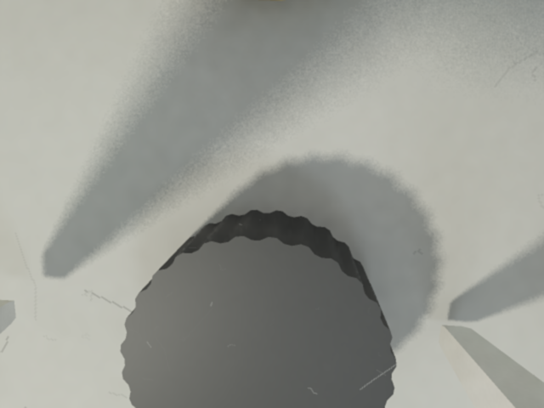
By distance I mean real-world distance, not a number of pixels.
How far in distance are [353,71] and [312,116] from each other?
0.042 feet

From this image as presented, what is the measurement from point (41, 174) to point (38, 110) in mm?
15

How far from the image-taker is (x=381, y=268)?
9.9 cm

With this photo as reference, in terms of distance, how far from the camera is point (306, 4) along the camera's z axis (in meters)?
0.088

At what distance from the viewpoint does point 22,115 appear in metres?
0.097

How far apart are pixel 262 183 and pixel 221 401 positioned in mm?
47

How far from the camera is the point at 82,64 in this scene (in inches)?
3.70

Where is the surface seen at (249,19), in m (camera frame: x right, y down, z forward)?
(-0.005, -0.040, 0.089)

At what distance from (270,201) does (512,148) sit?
0.181ft

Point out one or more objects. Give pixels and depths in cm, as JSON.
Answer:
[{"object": "cap", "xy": [259, 322], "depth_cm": 7.9}]

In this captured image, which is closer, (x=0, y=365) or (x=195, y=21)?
(x=195, y=21)

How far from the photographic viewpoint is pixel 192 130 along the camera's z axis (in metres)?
0.095

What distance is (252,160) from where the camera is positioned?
3.76 inches

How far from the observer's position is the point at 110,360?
10.9cm

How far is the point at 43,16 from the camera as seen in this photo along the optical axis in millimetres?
92

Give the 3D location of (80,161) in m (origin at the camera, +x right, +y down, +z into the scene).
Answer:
(-0.046, -0.010, 0.099)
